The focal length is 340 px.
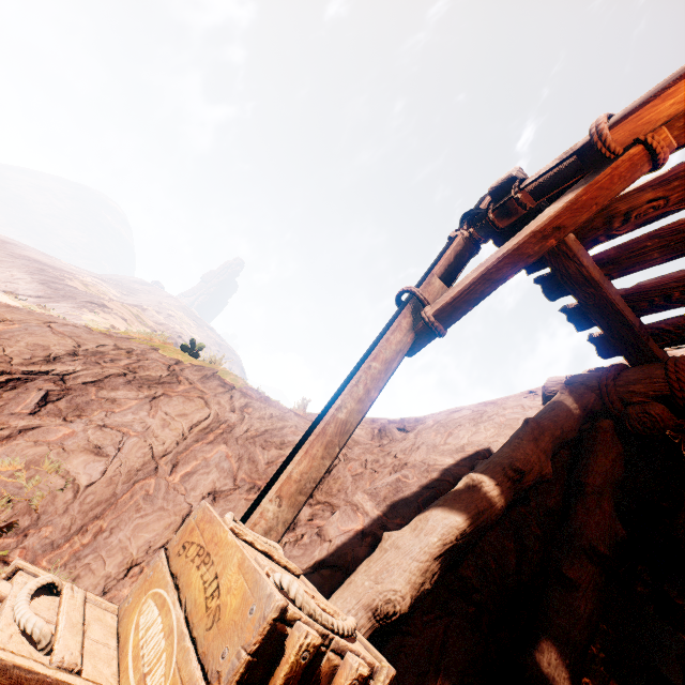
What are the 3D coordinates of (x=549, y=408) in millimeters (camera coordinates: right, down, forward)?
(2140, 680, 3539)

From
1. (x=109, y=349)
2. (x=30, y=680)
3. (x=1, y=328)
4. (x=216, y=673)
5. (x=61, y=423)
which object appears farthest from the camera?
(x=109, y=349)

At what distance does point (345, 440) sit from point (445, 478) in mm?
1297

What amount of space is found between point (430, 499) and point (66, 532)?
9.44ft

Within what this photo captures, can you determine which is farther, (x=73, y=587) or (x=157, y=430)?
(x=157, y=430)

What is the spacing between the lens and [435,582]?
2.34m

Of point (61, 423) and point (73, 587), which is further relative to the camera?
point (61, 423)

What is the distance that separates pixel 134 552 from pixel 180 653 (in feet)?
6.81

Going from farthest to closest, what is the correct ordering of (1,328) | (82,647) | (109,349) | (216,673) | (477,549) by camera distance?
(109,349) > (1,328) > (477,549) > (82,647) > (216,673)

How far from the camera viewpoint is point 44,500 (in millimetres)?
2611

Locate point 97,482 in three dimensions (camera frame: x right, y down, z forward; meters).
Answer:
(-2.10, 1.20, 2.94)

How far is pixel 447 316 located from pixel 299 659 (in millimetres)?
2281

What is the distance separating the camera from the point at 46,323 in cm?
420

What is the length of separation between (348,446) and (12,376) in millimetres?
4035

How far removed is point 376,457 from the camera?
17.4ft

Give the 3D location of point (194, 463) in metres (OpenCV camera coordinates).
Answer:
(-1.60, 1.31, 3.69)

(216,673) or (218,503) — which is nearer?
(216,673)

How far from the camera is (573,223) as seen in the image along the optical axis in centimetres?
236

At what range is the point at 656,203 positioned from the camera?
2592mm

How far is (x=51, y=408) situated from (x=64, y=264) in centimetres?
8076

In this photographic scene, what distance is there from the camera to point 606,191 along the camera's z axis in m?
2.26

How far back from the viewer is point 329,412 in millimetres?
2498

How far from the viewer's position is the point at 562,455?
12.7 feet
